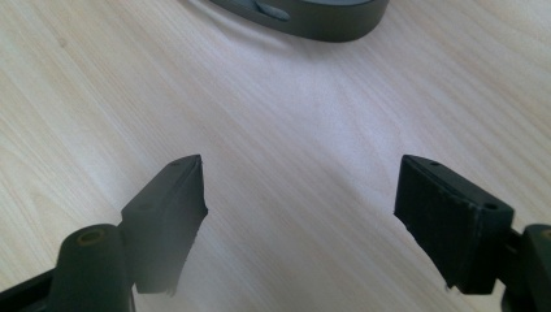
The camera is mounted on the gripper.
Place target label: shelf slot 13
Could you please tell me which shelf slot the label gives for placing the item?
Slot 13
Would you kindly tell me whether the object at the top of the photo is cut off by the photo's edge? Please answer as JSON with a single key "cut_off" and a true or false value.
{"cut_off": true}
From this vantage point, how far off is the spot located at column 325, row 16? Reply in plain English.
Depth: 135mm.
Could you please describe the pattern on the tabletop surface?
Light wood grain
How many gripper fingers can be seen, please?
Two
